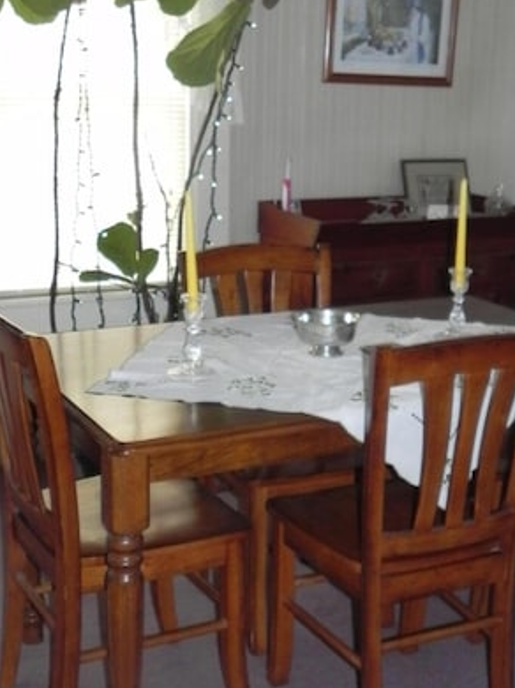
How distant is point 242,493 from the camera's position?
2812mm

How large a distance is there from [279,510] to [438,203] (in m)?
2.27

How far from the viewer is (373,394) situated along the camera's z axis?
2.04 meters

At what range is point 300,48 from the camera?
167 inches

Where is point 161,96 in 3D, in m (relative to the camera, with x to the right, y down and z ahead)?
(-0.34, -0.88, 4.03)

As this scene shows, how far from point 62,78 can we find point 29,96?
128mm

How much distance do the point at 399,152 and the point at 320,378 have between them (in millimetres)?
2302

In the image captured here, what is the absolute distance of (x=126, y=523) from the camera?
2.08 meters

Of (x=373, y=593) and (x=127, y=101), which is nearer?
(x=373, y=593)

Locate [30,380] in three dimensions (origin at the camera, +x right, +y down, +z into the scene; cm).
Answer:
(-41, 7, 207)

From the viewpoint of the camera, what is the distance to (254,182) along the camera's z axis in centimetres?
426

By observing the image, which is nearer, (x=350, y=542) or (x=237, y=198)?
(x=350, y=542)

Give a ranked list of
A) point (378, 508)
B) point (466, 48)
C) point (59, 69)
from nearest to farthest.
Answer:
point (378, 508) → point (59, 69) → point (466, 48)

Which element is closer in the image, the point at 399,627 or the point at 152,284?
the point at 399,627

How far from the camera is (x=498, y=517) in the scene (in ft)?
7.54

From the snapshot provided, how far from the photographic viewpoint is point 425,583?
2271 millimetres

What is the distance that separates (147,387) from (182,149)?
1911 millimetres

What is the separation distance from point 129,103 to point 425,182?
126cm

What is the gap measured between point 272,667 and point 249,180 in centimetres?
210

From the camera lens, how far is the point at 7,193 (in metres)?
3.88

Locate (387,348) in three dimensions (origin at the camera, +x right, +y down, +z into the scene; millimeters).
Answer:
(227, 8, 1981)

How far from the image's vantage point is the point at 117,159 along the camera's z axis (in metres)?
3.97

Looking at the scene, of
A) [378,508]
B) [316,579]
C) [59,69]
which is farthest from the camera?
[59,69]
